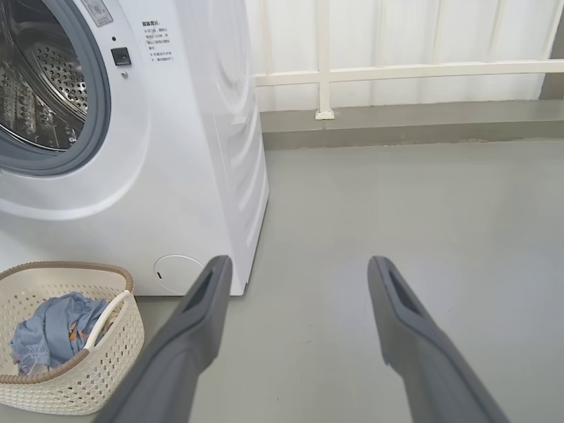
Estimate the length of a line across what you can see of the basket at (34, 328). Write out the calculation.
Real span ≈ 24.6 cm
Edges: (27, 410), (41, 262)
Span in pixels = √((41 − 27)² + (410 − 262)²) = 149 px
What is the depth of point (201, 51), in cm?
45.8
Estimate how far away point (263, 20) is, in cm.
114.5
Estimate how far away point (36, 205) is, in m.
0.585
